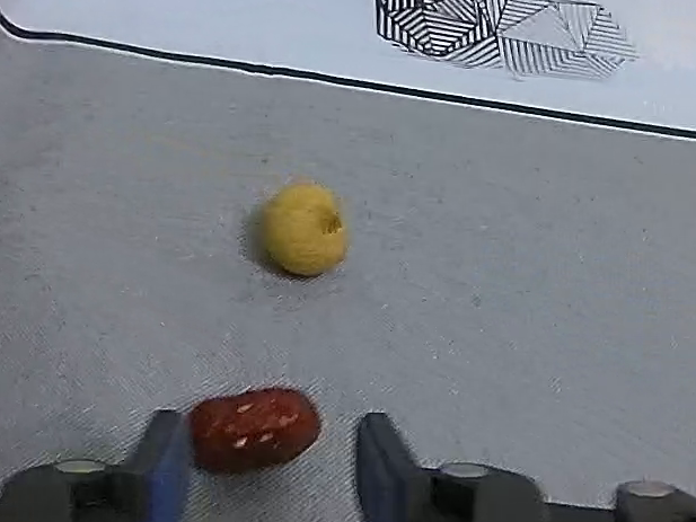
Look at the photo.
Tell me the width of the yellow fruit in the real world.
0.029 m.
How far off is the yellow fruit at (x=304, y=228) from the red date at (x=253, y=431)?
0.070 m.
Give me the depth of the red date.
0.200 m.
